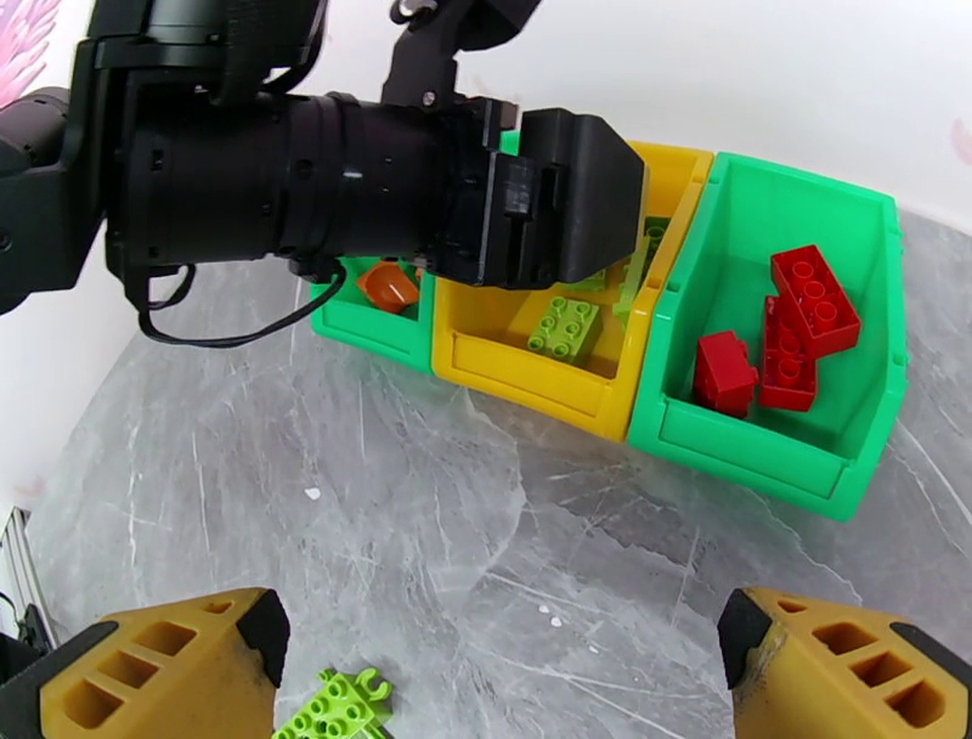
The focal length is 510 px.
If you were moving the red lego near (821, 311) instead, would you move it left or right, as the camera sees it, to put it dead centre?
left

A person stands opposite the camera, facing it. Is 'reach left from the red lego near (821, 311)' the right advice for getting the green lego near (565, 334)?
no

